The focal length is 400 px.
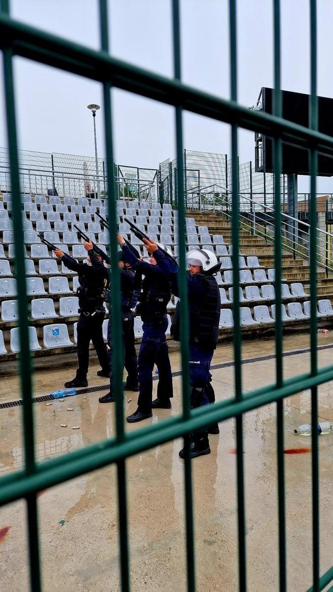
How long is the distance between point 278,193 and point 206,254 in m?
2.21

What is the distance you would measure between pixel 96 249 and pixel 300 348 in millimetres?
4220

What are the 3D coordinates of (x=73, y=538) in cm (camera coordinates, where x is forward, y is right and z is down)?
(231, -54, 141)

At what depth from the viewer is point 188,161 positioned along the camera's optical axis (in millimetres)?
14820

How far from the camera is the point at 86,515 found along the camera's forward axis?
253cm

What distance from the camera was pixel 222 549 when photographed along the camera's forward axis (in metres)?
2.20

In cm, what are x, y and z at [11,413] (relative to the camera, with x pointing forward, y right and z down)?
(430, -168, 128)

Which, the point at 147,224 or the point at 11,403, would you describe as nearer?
the point at 11,403

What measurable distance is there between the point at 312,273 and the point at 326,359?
529 centimetres

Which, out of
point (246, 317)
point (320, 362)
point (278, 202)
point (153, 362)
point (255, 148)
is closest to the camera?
point (278, 202)

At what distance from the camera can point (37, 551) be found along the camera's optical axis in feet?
2.39

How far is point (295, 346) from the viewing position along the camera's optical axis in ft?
24.5

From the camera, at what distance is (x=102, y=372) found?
567cm

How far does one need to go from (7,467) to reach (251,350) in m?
4.88

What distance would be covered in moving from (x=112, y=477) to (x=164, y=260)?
1748 mm

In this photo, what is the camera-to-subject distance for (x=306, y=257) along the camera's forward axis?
10914mm

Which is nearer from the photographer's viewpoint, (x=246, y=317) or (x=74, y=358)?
(x=74, y=358)

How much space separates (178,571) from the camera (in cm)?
205

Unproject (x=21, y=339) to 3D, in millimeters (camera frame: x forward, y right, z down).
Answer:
(685, -251, 75)

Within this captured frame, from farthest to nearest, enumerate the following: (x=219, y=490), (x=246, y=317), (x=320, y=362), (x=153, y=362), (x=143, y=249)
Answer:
(x=143, y=249) > (x=246, y=317) > (x=320, y=362) > (x=153, y=362) > (x=219, y=490)

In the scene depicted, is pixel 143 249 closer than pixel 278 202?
No

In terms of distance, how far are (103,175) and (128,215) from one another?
11.1 feet

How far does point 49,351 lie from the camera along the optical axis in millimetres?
6098
